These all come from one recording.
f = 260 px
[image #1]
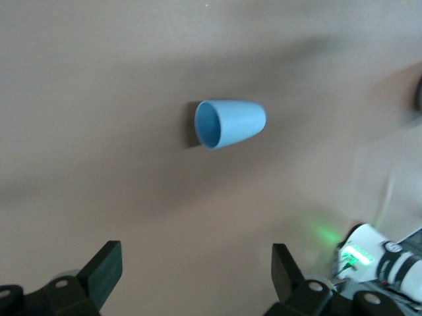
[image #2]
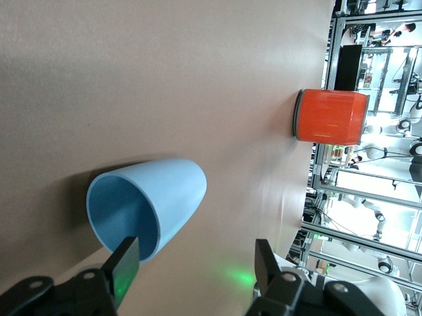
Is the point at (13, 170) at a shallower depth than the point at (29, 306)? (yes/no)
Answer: No.
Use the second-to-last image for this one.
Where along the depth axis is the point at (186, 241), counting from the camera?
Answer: 51.0 centimetres.
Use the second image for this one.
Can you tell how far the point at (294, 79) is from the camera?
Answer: 76.8 centimetres.
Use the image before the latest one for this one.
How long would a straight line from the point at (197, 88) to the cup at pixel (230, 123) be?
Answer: 8.4 centimetres.
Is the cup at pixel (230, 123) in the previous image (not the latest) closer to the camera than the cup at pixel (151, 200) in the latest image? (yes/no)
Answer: No.
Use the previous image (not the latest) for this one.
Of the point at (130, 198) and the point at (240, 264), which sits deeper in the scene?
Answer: The point at (240, 264).
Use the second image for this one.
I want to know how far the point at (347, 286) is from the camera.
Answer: 10.1 centimetres.
